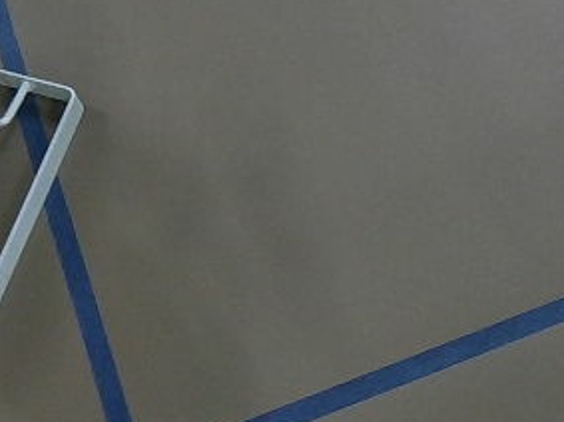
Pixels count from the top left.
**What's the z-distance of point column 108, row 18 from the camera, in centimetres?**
41.8 cm

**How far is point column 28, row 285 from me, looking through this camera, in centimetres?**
37.5 cm

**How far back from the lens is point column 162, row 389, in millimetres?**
359 mm

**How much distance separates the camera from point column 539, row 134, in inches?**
15.5 in

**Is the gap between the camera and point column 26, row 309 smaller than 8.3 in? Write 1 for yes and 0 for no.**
0

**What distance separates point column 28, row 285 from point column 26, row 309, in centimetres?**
1.0 cm

